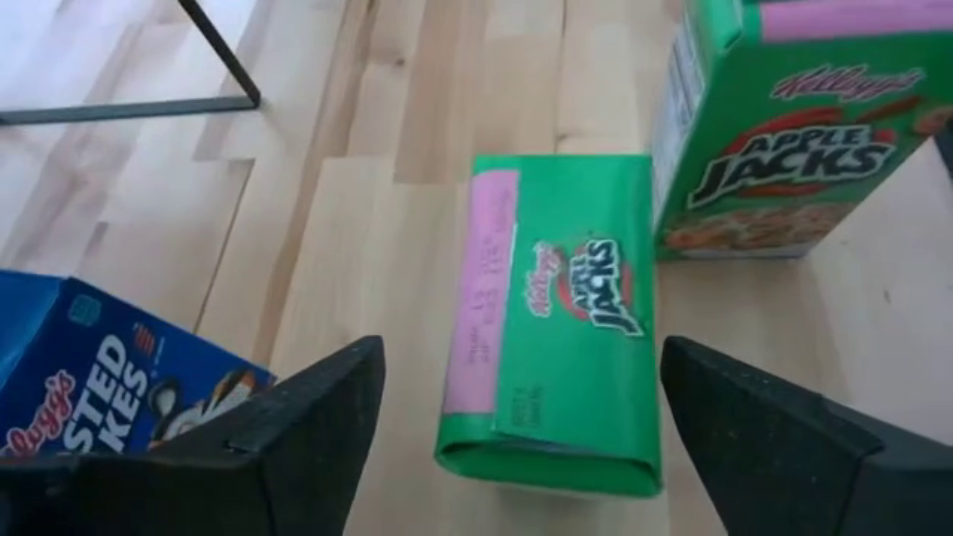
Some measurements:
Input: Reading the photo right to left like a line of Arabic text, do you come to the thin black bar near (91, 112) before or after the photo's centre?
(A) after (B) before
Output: (A) after
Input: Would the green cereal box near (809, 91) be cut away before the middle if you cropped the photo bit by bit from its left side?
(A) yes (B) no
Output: (B) no
